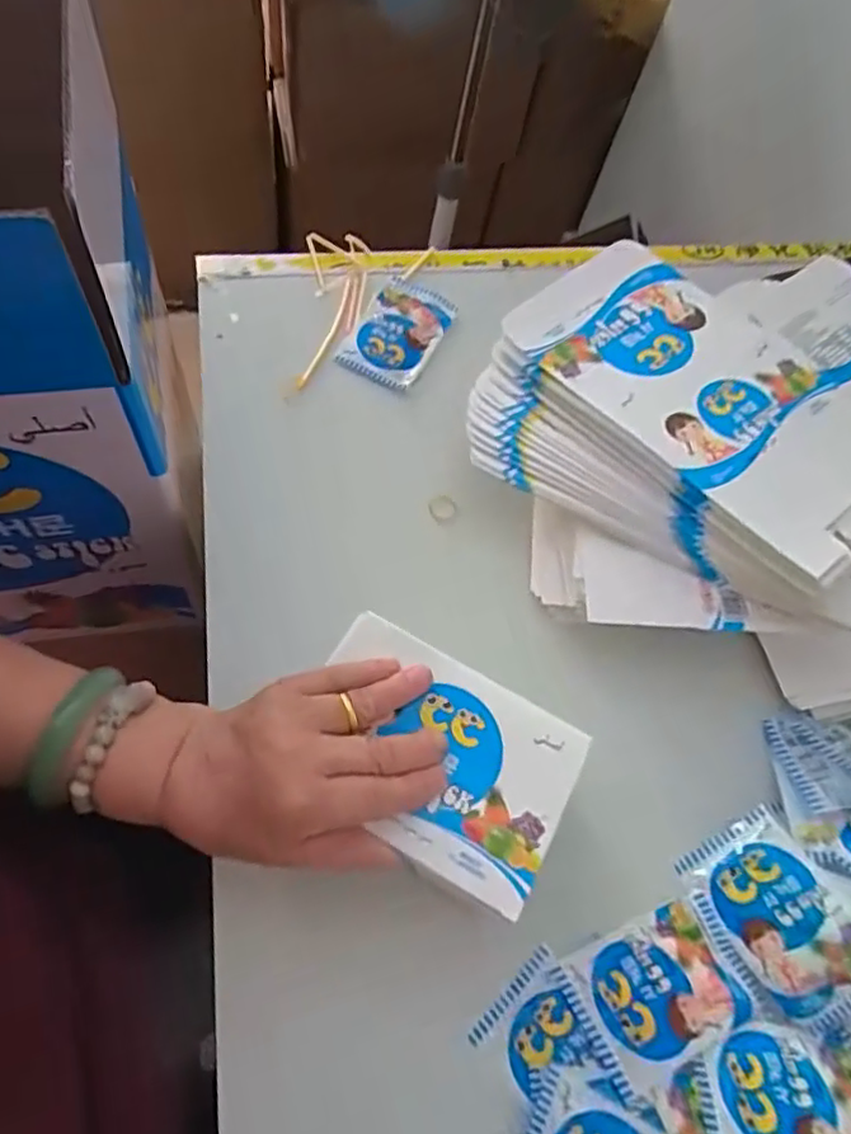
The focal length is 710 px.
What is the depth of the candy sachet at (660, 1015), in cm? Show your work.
Edges: (573, 954), (668, 1087)
Physical size ≈ 8.8 cm
Apparent size = √((668 − 573)² + (1087 − 954)²) = 163 px
Depth = focal length × physical size ÷ apparent size = 710 × 8.8 ÷ 163 = 38.3 cm
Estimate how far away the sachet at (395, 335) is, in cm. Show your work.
Edges: (425, 289), (367, 379)
Physical size ≈ 8.7 cm
Apparent size = √((425 − 367)² + (379 − 289)²) = 107 px
Depth = focal length × physical size ÷ apparent size = 710 × 8.7 ÷ 107 = 57.7 cm
